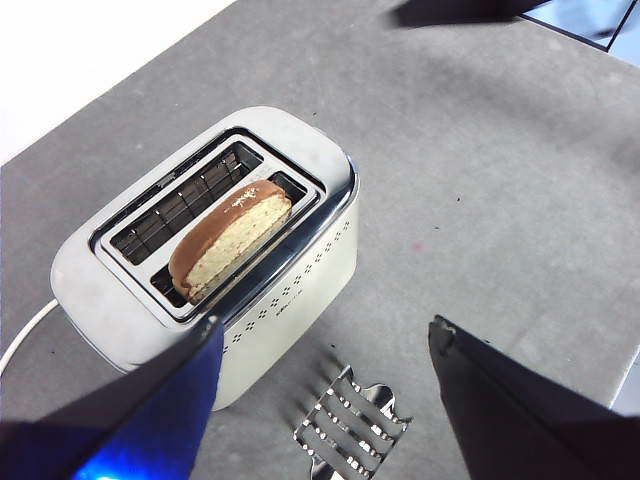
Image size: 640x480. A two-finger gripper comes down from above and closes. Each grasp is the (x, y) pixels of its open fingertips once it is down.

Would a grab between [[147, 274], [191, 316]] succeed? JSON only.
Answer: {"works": false, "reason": "slips"}

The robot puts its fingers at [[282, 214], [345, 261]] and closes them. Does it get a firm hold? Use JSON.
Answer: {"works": false, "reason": "misses"}

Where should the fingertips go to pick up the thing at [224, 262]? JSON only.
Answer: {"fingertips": [[233, 188], [292, 230]]}

